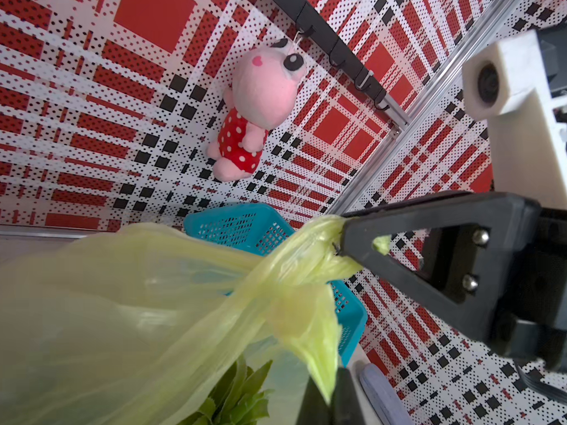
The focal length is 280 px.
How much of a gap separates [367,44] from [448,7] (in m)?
0.198

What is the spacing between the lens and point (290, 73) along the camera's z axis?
38.5 cm

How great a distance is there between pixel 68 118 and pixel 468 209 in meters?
0.491

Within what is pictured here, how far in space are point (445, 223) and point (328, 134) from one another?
1.808ft

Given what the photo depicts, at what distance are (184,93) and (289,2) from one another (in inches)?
7.70

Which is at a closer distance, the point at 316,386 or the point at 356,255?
the point at 316,386

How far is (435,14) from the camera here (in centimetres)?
53.3

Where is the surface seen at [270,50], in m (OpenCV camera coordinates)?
(-0.013, -0.204, 0.398)

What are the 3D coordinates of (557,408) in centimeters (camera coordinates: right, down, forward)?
(50.7, 34.0, 43.3)

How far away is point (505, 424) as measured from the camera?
0.485m

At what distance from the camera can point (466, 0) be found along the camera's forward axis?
0.542m

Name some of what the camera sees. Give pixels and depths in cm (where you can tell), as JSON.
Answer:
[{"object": "pink plush", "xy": [260, 103], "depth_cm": 39.2}, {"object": "loose knot", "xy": [292, 280]}]

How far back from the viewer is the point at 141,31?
388 millimetres

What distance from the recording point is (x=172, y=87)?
44.9cm

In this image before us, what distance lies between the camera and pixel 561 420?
42.7 cm

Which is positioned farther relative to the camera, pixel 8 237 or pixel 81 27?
pixel 8 237

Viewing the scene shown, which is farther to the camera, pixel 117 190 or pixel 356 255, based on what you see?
pixel 117 190

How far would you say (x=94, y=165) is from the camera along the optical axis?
48.9 centimetres
